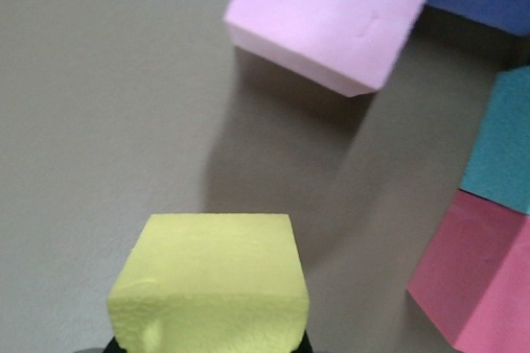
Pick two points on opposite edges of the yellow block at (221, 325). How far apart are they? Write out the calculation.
Real size ≈ 5.8 cm
Edges: (113, 325), (305, 325)
Size in the image = 305 - 113 = 192 px
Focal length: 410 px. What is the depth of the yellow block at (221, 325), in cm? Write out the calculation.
Distance from the camera = focal length × real size / size in the image = 410 × 5.8 / 192 = 12.4 cm
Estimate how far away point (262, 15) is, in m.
0.143
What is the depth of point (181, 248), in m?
0.146
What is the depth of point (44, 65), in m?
0.211
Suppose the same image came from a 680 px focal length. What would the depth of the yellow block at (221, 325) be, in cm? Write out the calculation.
Distance from the camera = focal length × real size / size in the image = 680 × 5.8 / 192 = 20.5 cm
